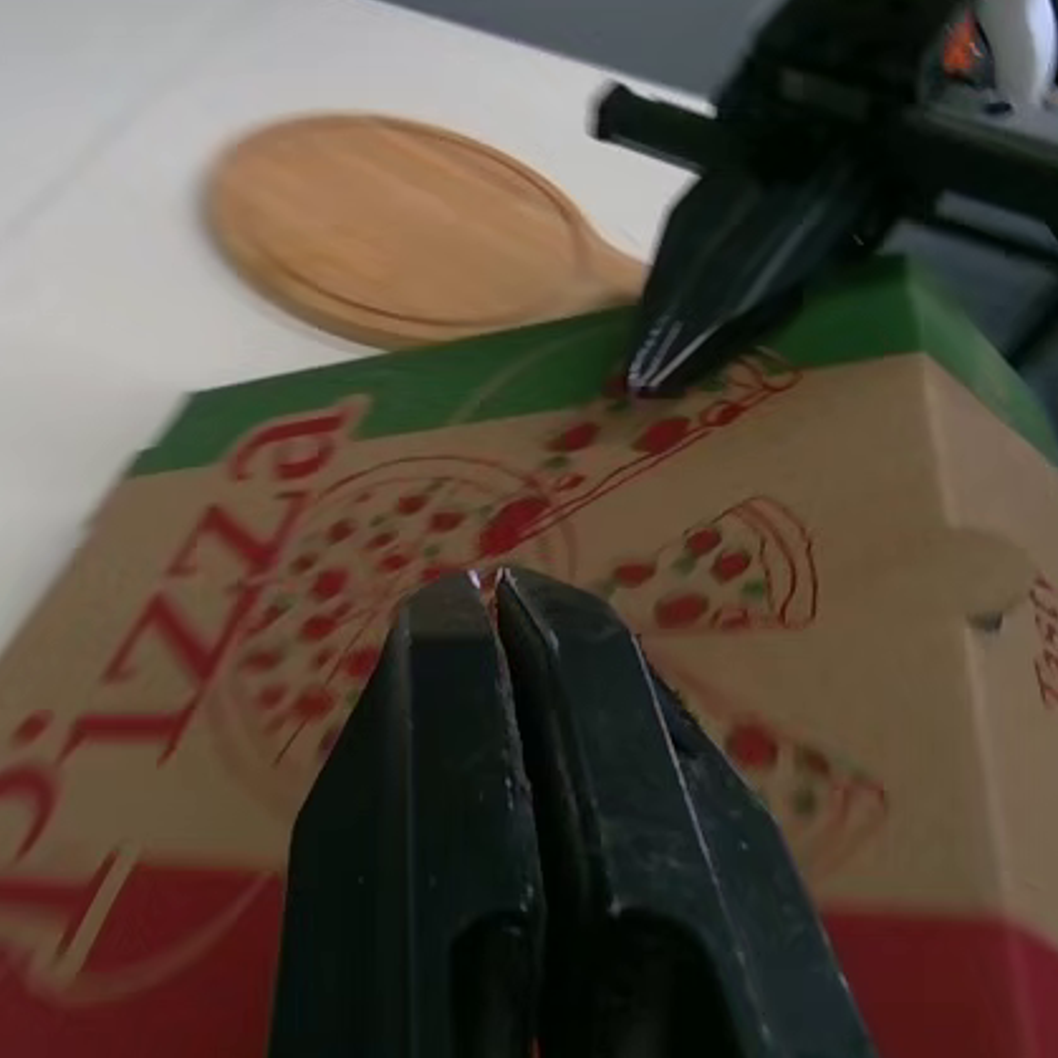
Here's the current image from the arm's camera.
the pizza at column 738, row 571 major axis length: 3 cm
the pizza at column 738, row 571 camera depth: 16 cm
